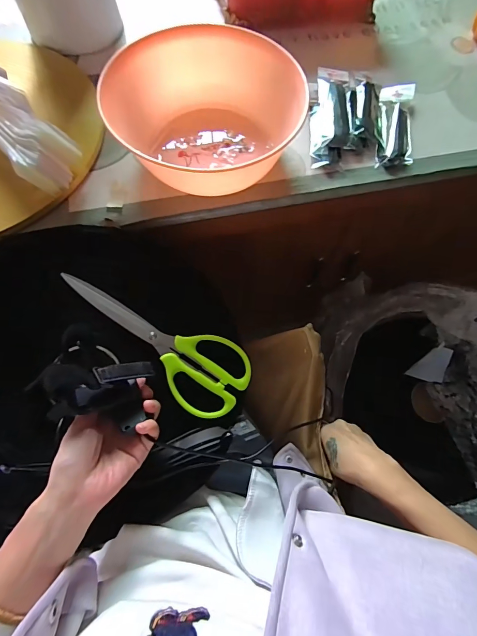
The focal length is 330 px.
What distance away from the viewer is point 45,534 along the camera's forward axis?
268mm

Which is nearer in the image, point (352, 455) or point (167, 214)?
point (352, 455)

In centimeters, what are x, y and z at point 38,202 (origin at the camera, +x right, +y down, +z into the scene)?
(-25.9, -14.9, 45.1)

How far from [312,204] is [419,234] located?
0.932 ft

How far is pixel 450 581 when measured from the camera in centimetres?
19.7

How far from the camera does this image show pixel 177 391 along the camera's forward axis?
401 millimetres

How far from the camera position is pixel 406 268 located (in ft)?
2.233

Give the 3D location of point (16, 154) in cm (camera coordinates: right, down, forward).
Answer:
(-24.8, -18.3, 39.1)

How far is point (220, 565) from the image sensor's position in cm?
31.5

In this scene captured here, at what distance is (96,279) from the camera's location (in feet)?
1.456

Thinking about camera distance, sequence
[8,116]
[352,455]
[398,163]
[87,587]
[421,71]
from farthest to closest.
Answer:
1. [421,71]
2. [398,163]
3. [8,116]
4. [352,455]
5. [87,587]

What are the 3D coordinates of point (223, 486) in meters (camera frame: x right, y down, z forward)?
(-0.018, 0.224, 0.440)

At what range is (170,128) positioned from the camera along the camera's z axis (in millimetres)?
478

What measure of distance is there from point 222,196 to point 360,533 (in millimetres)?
407

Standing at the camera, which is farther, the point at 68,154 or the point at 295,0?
the point at 295,0

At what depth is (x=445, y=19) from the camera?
23.34 inches

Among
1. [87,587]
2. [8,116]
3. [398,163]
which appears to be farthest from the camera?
[398,163]

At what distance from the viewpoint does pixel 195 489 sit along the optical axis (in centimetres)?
39.1

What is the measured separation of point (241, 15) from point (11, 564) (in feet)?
2.554

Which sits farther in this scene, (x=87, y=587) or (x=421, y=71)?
(x=421, y=71)

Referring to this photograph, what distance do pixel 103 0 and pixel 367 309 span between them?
0.719 meters

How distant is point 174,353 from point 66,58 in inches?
19.77

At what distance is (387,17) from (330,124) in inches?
12.91
